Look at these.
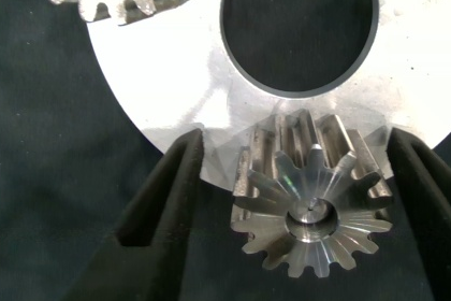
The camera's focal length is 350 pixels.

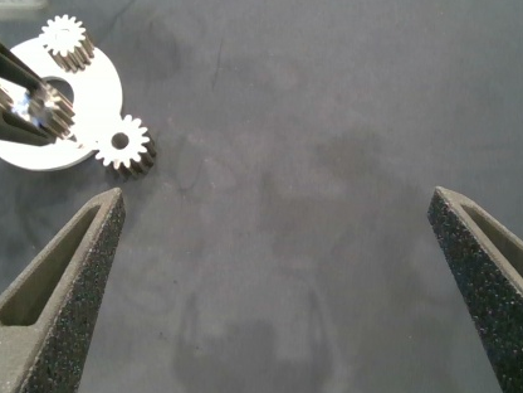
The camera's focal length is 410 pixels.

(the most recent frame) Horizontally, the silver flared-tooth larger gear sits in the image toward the left.
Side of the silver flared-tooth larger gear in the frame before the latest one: right.
